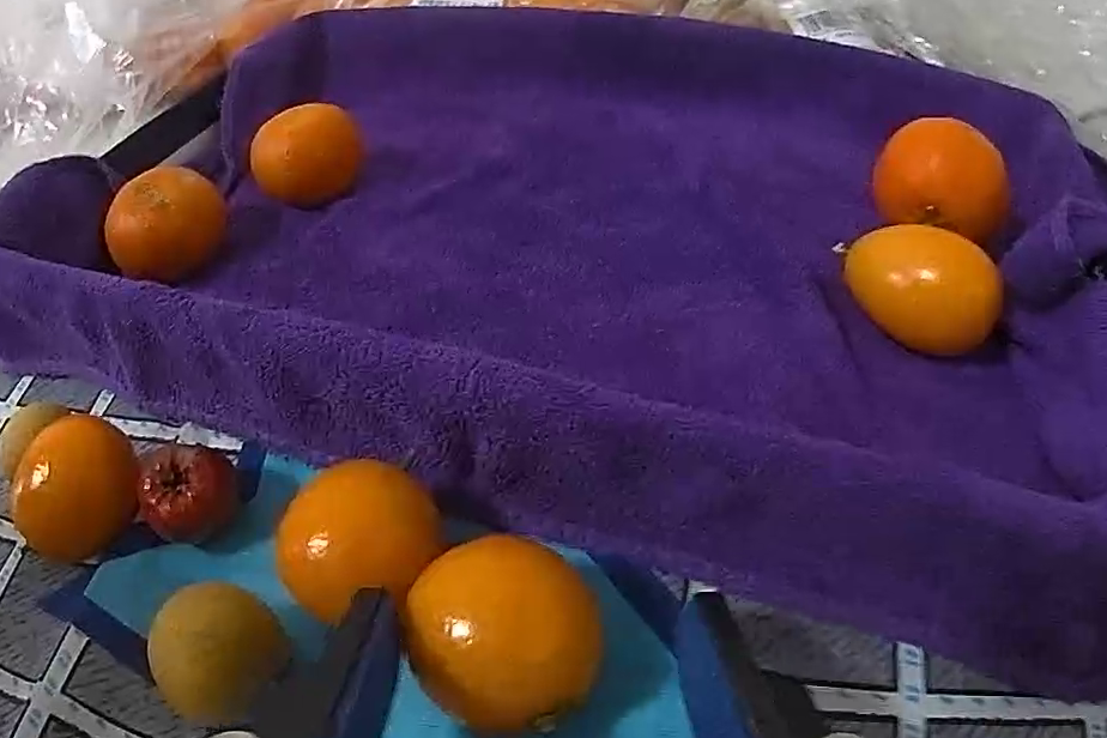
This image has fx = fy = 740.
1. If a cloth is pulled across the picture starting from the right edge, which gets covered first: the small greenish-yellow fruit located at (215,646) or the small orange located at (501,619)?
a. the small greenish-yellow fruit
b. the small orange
b
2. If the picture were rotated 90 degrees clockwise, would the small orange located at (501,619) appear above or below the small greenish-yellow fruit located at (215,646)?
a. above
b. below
b
